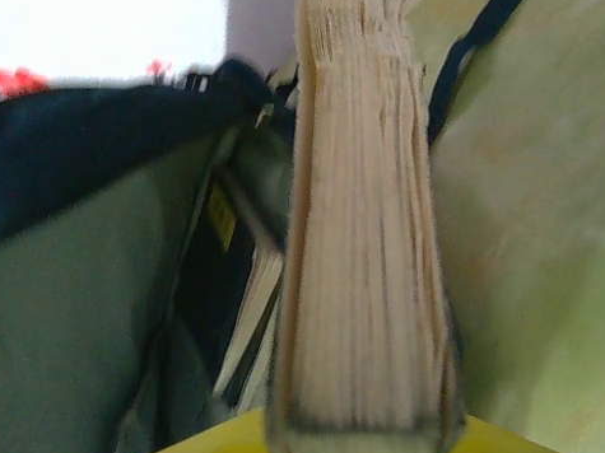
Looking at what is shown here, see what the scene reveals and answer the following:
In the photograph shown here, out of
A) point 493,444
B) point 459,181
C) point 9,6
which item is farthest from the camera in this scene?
point 9,6

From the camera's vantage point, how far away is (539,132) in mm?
257

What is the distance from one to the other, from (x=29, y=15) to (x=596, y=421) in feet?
2.114

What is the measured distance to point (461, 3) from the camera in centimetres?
34.2

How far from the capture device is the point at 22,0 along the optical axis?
55.0 cm

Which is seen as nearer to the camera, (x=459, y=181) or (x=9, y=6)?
(x=459, y=181)

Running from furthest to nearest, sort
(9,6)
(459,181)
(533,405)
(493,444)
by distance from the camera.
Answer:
(9,6)
(459,181)
(533,405)
(493,444)

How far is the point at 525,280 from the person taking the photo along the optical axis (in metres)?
0.241

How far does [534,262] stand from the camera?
239 mm

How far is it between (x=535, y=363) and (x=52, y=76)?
645mm

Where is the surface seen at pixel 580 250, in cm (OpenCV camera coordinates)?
(12.9, 1.1, 22.0)

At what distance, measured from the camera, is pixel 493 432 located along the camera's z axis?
7.0 centimetres

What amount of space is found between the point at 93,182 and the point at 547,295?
0.738ft

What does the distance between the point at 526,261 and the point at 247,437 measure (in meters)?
0.208

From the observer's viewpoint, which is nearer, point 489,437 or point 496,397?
point 489,437

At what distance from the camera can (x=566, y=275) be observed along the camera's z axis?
22.3 cm

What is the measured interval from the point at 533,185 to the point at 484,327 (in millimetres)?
79

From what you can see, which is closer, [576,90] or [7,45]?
[576,90]

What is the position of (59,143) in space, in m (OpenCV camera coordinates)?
(-0.115, -0.040, 0.241)

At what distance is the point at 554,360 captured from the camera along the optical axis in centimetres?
21.7

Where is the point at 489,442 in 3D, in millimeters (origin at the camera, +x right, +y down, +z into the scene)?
(26, 30, 68)

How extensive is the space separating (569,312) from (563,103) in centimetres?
10.9

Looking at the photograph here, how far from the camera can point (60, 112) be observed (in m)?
0.248
